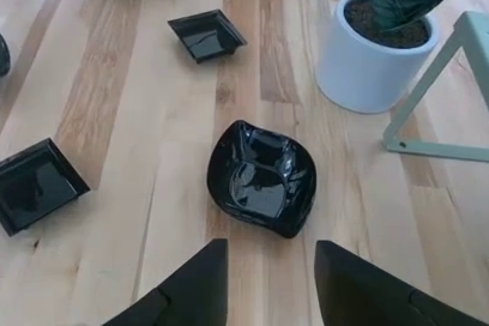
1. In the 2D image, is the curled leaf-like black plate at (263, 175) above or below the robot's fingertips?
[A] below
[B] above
[B] above
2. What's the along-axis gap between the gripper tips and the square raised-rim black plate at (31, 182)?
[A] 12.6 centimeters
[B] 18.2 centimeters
[B] 18.2 centimeters
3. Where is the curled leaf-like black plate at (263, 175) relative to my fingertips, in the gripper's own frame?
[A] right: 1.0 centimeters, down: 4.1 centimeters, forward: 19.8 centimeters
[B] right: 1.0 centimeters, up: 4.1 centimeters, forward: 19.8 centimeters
[A] right: 1.0 centimeters, down: 4.1 centimeters, forward: 19.8 centimeters
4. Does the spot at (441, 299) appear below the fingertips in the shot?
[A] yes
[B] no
[A] yes
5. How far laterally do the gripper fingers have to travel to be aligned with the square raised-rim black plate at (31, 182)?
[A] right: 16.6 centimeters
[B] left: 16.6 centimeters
[B] left: 16.6 centimeters
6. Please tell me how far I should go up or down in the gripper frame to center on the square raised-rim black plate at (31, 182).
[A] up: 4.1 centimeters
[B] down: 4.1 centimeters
[B] down: 4.1 centimeters
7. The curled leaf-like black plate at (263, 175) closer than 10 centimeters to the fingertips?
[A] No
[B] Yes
[A] No
